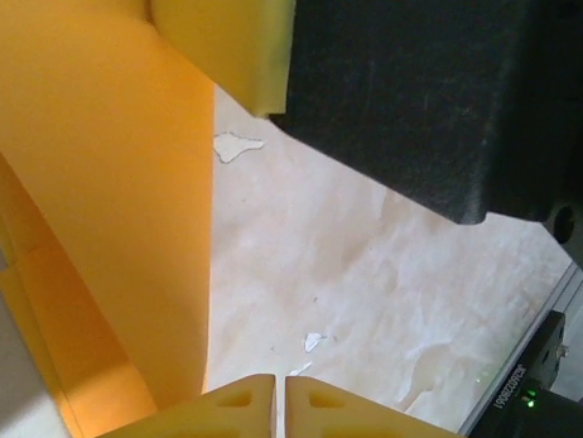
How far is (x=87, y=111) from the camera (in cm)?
8.8

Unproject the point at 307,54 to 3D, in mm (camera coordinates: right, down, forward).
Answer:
(2, -23, 70)

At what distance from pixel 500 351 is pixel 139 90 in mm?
293

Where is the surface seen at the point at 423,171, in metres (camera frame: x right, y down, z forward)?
(0.020, -0.007, 0.074)

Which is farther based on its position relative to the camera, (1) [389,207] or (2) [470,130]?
(1) [389,207]

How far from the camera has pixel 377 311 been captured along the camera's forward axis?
0.606 feet

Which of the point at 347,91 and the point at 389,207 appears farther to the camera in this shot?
the point at 389,207

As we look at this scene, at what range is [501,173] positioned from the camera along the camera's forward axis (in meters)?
0.08

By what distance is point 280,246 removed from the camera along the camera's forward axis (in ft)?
0.45

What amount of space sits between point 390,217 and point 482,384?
0.18m

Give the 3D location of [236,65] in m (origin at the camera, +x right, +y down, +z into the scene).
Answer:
(-0.008, -0.023, 0.075)

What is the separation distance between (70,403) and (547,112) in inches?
3.95

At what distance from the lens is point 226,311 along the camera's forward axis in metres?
0.13

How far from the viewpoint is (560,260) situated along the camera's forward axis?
0.38 m

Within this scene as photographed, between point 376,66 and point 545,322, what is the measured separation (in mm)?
375

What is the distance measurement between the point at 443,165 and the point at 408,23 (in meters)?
0.02

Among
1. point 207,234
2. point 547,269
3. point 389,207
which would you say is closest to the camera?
point 207,234

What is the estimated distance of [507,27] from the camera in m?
0.06

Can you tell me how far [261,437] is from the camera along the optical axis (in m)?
0.07

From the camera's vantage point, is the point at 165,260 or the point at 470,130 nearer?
the point at 470,130

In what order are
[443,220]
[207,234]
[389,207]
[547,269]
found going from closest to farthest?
[207,234], [389,207], [443,220], [547,269]

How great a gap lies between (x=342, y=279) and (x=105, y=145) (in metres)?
0.09

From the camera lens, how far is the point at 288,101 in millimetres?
73
